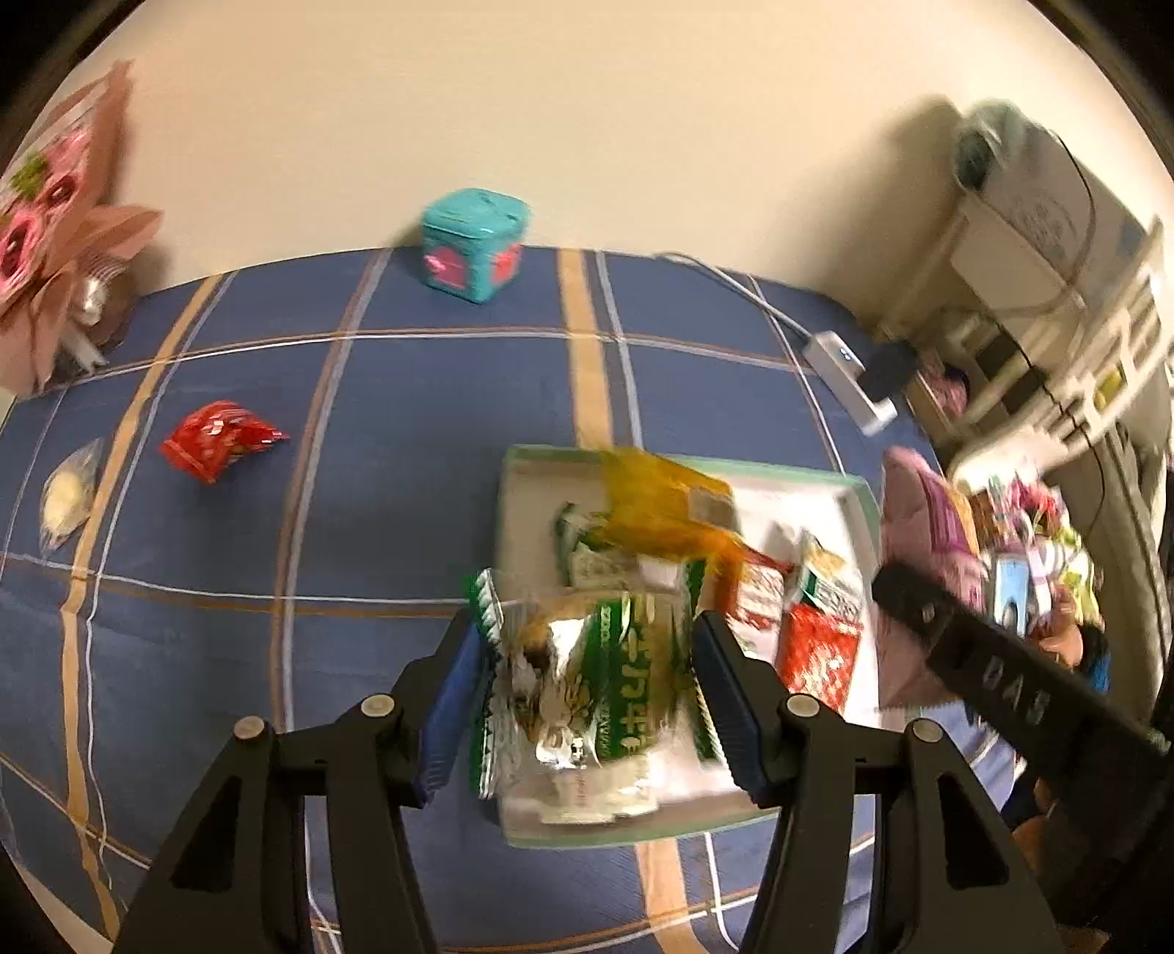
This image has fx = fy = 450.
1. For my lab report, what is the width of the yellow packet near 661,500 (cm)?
roughly 5.2 centimeters
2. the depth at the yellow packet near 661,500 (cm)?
roughly 22.7 centimeters
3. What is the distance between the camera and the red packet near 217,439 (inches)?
roughly 8.7 inches
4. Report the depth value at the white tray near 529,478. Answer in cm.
roughly 28.9 centimeters
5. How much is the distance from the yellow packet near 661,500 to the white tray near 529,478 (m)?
roughly 0.098 meters
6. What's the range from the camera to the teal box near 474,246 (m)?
roughly 0.314 meters
